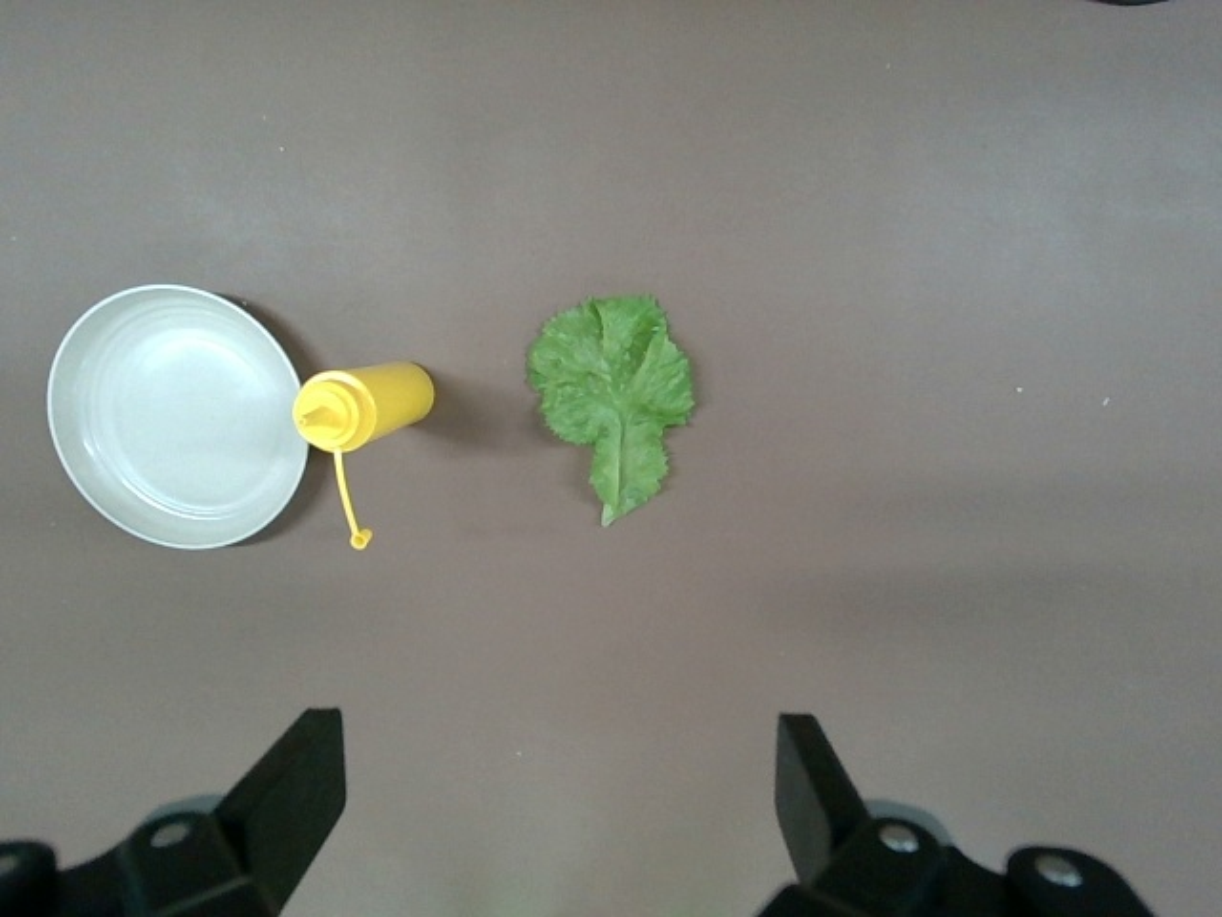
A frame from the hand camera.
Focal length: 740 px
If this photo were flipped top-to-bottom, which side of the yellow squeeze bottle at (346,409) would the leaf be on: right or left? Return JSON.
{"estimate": "right"}
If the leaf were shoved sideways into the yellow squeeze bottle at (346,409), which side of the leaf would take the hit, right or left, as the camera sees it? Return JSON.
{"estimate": "left"}
